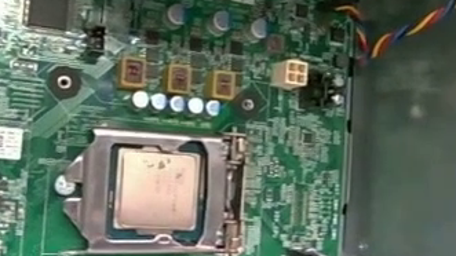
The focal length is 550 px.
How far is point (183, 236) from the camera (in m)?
0.21
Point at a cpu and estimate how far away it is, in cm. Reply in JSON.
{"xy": [156, 189], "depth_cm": 20.8}
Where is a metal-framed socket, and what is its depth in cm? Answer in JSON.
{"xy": [80, 197], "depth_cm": 20.3}
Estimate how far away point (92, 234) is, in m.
0.20
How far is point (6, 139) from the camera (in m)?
0.20
